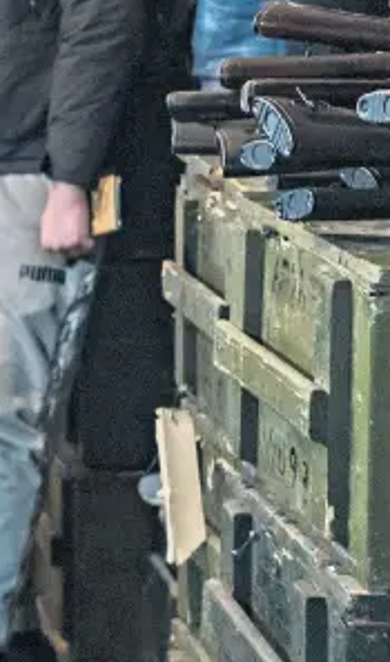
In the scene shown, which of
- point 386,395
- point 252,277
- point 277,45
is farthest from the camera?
point 277,45

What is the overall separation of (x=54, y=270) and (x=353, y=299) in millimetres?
1743

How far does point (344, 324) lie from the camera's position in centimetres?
237

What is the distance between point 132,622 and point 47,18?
1.15 m

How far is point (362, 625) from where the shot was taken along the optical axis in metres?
2.37

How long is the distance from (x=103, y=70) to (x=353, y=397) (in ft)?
5.57

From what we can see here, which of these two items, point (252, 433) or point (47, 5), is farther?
point (47, 5)

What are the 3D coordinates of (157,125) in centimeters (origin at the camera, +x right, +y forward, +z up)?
(-7, 430, 37)

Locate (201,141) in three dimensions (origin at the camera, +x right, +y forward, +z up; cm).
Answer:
(1, 311, 25)

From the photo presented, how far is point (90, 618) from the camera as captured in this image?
4431 mm

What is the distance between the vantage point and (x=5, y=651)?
420 centimetres

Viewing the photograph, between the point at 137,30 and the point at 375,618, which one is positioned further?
the point at 137,30

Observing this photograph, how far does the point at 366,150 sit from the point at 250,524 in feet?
1.72

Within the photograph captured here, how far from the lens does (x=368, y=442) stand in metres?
2.34

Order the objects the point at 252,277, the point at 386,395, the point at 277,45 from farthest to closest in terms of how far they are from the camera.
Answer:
1. the point at 277,45
2. the point at 252,277
3. the point at 386,395

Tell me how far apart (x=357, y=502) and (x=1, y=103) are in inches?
72.1

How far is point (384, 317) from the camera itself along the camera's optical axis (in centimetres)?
231

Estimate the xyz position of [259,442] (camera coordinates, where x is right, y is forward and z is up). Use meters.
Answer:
(0.08, 2.78, -0.13)

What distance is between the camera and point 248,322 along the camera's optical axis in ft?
9.20

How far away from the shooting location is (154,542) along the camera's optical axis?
14.4 feet

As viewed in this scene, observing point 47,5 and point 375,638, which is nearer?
point 375,638

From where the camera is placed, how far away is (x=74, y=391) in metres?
4.39

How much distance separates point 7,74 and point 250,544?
1485 mm
